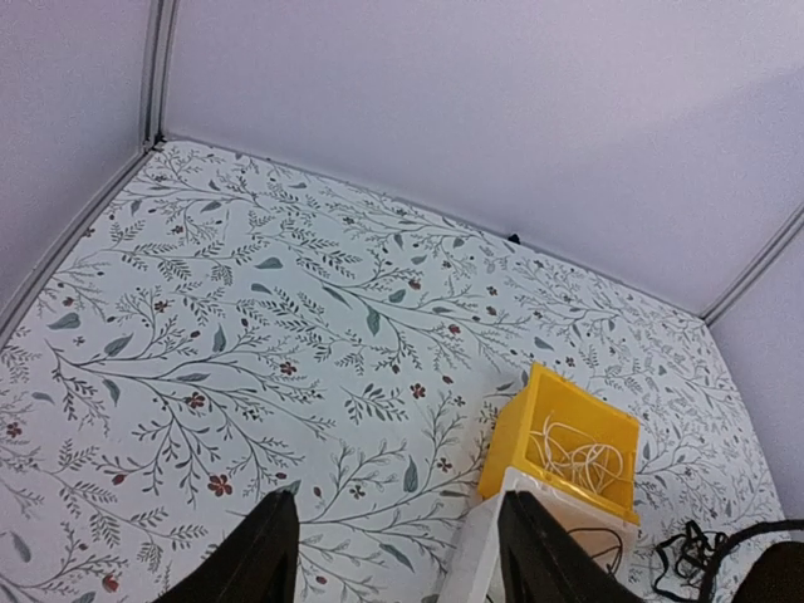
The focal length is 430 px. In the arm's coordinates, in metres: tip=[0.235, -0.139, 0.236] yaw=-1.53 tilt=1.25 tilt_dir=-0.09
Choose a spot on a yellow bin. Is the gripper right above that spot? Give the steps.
Yellow bin: at (550, 396)
Spot straight below the gripper: (275, 583)
Offset right in the image ≈ 0.223 m
Offset up in the image ≈ 0.173 m
Image right, in the arm's axes = (cos(yaw), sin(yaw)) = (cos(-1.53), sin(-1.53)) = (0.041, -0.999)
Image up, in the arm's axes = (-sin(yaw), cos(yaw)) = (0.999, 0.041)
Move = offset right · image right + offset up · image up = 0.223 · (0.041, -0.999) + 0.173 · (0.999, 0.041) = (0.182, -0.216) m
Goal = tip + move = (0.235, -0.139) + (0.182, -0.216) = (0.417, -0.355) m
Length of the move = √(0.182² + (-0.216)²) = 0.282 m
Lined up (within 0.02 m)? 0.282 ≥ 0.02, so no
